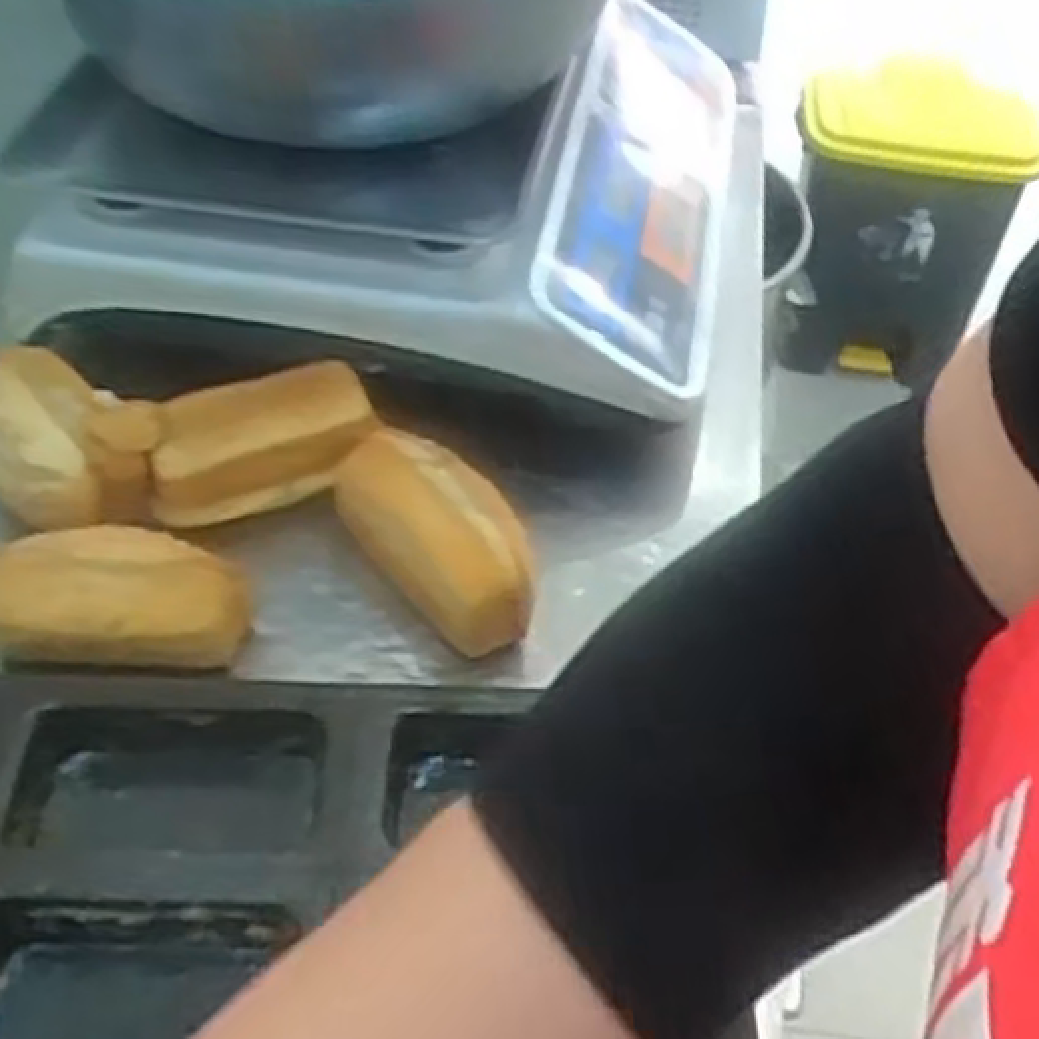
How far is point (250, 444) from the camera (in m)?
0.58
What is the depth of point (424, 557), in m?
0.54
